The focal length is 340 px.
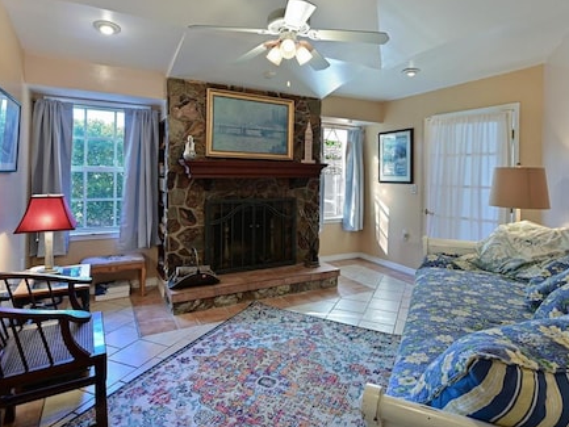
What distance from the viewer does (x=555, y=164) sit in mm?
3007

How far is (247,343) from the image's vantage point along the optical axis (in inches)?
109

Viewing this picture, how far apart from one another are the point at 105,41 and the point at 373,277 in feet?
13.1

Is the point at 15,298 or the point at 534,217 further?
the point at 534,217

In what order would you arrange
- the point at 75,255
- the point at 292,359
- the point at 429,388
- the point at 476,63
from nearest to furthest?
the point at 429,388, the point at 292,359, the point at 476,63, the point at 75,255

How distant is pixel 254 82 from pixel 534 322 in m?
3.49

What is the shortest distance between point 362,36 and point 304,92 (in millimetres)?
2210

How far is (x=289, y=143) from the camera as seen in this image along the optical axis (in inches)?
164

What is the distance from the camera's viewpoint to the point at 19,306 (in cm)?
221

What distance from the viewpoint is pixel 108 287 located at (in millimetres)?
3848

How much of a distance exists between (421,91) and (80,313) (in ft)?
14.5

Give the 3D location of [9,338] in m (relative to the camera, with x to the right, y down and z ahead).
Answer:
(-1.42, 0.64, 1.89)

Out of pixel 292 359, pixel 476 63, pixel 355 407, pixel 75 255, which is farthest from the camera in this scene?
pixel 75 255

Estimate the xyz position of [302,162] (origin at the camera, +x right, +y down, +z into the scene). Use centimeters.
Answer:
(24, -65, 422)

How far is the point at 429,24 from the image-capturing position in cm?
268

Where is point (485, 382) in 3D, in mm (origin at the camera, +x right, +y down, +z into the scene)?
(450, 375, 768)

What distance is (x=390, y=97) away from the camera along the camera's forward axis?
482cm

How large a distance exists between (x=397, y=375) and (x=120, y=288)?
334 centimetres

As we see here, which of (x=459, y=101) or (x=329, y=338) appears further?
(x=459, y=101)

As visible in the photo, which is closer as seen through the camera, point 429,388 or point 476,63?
point 429,388

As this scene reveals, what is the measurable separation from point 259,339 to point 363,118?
11.6ft

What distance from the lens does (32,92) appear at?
350 cm

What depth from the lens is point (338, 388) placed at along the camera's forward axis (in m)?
2.18
